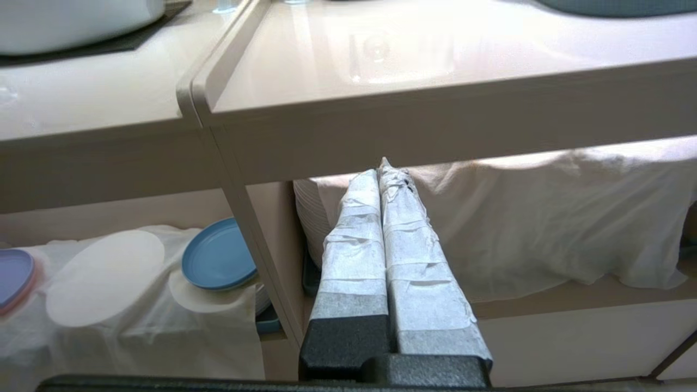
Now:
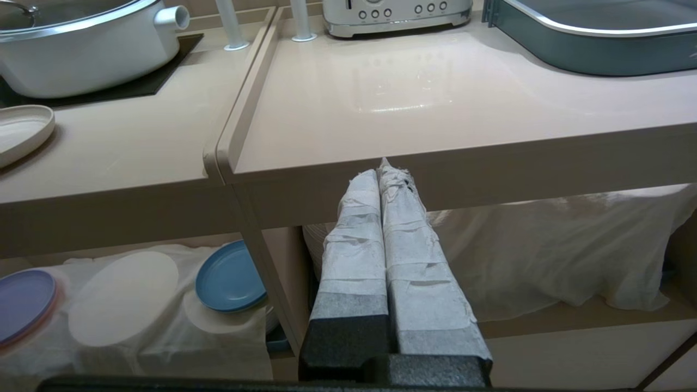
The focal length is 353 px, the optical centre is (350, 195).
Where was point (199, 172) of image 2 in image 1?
[173, 112]
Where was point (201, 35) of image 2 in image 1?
[190, 2]
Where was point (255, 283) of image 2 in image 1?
[245, 261]
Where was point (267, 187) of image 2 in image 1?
[249, 130]
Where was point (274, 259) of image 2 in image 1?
[261, 223]
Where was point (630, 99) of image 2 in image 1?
[657, 35]
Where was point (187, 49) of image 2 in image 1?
[173, 13]
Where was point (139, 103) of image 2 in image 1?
[117, 57]
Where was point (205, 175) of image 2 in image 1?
[179, 115]
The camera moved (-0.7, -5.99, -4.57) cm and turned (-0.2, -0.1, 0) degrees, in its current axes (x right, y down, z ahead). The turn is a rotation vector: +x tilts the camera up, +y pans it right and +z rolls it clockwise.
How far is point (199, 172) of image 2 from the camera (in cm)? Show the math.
Same point in image 1: (173, 112)
Lens distortion: small
Without the rotation = (173, 112) rotated by (0.2, 0.1, 0) degrees = (174, 111)
Shift in y = 111 - 172 = -61 px
Pixels from centre = 111 - 195 = -84 px
Depth = (focal length * move down - pixels from centre * move ahead) / shift = (353 * (-5.99) - (-84) * (-4.57)) / (-61) = (-2114.47 - 383.88) / (-61) = -2498.35 / (-61) = 41.0 cm
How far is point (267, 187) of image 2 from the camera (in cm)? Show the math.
Same point in image 1: (249, 130)
Lens distortion: small
Without the rotation = (249, 130) rotated by (0.2, 0.1, 0) degrees = (250, 129)
Shift in y = 129 - 187 = -58 px
Pixels from centre = 129 - 195 = -66 px
Depth = (focal length * move down - pixels from centre * move ahead) / shift = (353 * (-5.99) - (-66) * (-4.57)) / (-58) = (-2114.47 - 301.62) / (-58) = -2416.09 / (-58) = 41.7 cm
